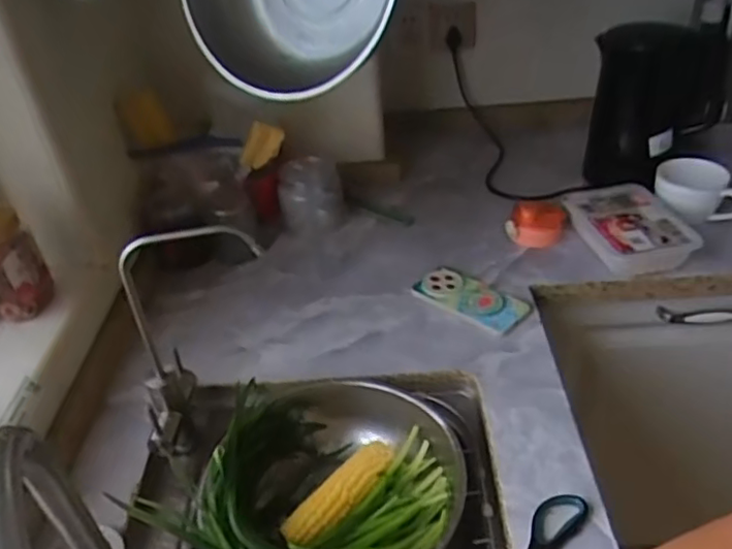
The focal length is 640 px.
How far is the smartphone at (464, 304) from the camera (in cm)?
91.5
